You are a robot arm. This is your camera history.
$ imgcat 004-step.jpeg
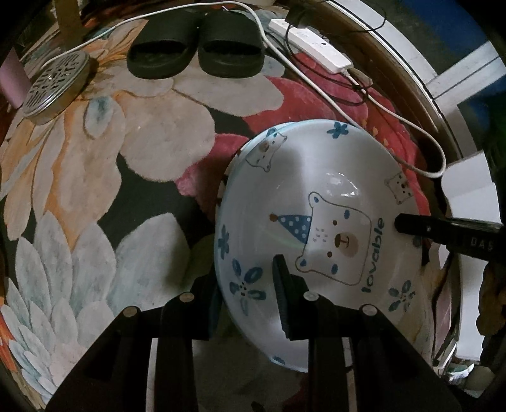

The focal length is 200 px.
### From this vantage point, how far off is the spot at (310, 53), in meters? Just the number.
0.268

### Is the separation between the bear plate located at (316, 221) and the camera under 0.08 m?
no

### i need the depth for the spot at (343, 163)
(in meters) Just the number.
0.145

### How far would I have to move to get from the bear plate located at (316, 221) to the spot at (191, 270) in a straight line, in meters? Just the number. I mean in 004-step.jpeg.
0.115

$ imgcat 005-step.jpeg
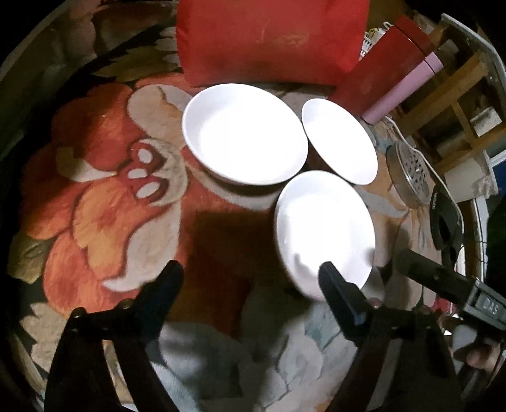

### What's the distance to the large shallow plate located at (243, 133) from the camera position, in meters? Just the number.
0.181

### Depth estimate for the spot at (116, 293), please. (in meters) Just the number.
0.122

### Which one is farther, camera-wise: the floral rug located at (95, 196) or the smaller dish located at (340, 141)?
smaller dish

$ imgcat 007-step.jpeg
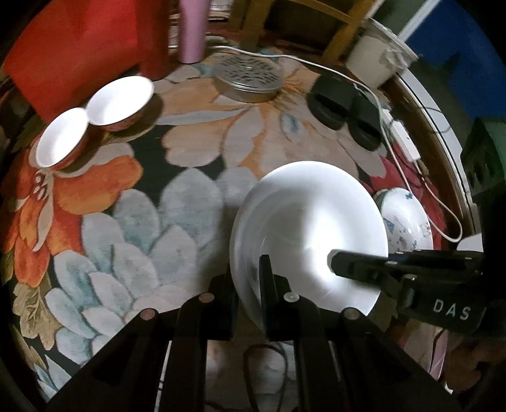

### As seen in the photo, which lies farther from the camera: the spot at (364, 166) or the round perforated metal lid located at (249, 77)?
spot at (364, 166)

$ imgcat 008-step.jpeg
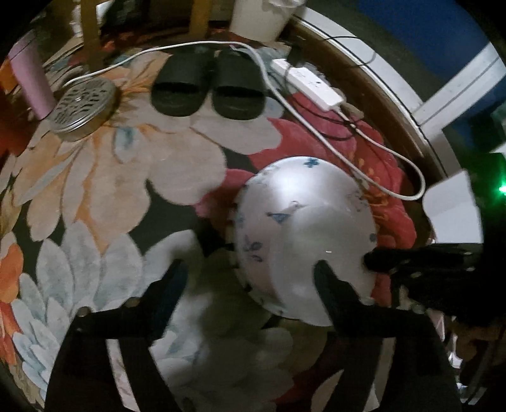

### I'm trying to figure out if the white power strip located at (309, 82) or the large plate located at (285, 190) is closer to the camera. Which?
large plate

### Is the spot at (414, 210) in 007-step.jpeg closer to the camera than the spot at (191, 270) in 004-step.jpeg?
no

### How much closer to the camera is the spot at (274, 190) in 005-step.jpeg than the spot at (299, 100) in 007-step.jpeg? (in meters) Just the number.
0.161

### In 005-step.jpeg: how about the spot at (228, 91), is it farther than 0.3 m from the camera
no

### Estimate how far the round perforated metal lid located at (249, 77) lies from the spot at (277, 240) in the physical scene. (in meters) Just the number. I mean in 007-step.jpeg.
0.303

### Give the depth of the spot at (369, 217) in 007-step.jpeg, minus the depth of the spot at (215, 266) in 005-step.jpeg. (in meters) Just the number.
-0.037

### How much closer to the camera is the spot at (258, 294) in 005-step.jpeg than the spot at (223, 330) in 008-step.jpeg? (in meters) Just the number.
0.034

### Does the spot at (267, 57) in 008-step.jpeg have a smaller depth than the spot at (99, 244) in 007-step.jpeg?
no

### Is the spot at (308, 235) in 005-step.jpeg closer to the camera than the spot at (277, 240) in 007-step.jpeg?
no

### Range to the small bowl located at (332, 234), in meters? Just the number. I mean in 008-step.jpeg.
0.173

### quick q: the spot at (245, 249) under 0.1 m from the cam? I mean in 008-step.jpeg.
no

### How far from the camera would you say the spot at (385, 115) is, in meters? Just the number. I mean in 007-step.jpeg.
0.423

